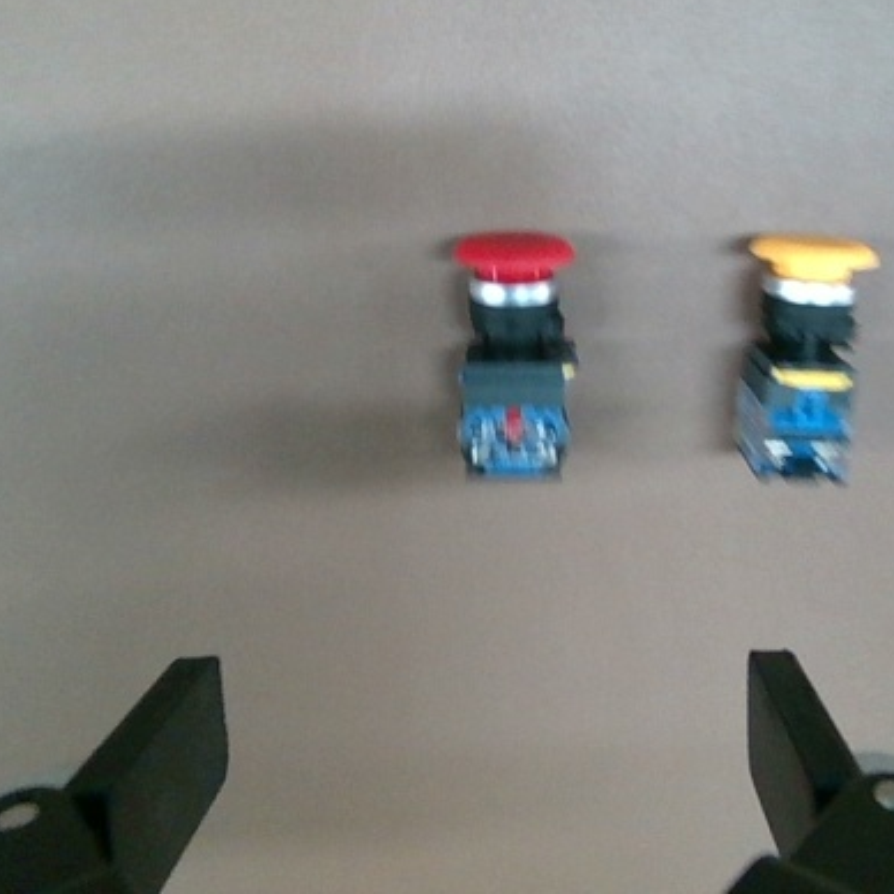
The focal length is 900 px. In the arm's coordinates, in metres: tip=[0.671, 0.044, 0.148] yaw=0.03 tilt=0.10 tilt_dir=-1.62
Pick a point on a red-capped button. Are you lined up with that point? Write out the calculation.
Red-capped button: pixel (512, 353)
Spot straight below the gripper: (510, 440)
Error right in the image ≈ 0.002 m
Error up in the image ≈ 0.028 m
Image right, in the arm's axes = (cos(yaw), sin(yaw)) = (cos(0.03), sin(0.03)) = (1.000, 0.030)
Image up, in the arm's axes = (-sin(yaw), cos(yaw)) = (-0.030, 1.000)
Move = error right × image right + error up × image up = 0.002 × (1.000, 0.030) + 0.028 × (-0.030, 1.000) = (0.001, 0.028) m
New position = tip + move = (0.671, 0.044) + (0.001, 0.028) = (0.672, 0.072) m
Distance to move = √(0.001² + 0.028²) = 0.028 m
Lined up (within 0.02 m)? 0.028 ≥ 0.02, so no
